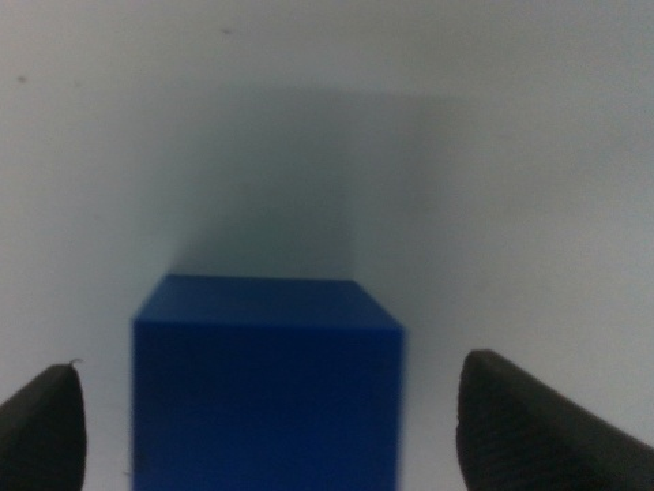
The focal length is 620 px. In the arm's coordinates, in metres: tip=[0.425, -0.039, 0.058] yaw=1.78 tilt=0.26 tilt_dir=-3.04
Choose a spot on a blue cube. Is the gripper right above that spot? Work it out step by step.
Blue cube: pixel (267, 355)
Going straight down, the gripper lands at: (276, 393)
Error right in the image ~ -0.001 m
Error up in the image ~ 0.008 m
Image right, in the arm's axes = (cos(yaw), sin(yaw)) = (cos(1.78), sin(1.78)) = (-0.208, 0.978)
Image up, in the arm's axes = (-sin(yaw), cos(yaw)) = (-0.978, -0.208)
Move = error right * image right + error up * image up = -0.001 * (-0.208, 0.978) + 0.008 * (-0.978, -0.208) = (-0.008, -0.003) m
Target = tip + move = (0.425, -0.039) + (-0.008, -0.003) = (0.417, -0.042) m
Length of the move = sqrt((-0.008)**2 + (-0.003)**2) = 0.009 m
Lined up (within 0.02 m)? 0.009 < 0.02, so yes
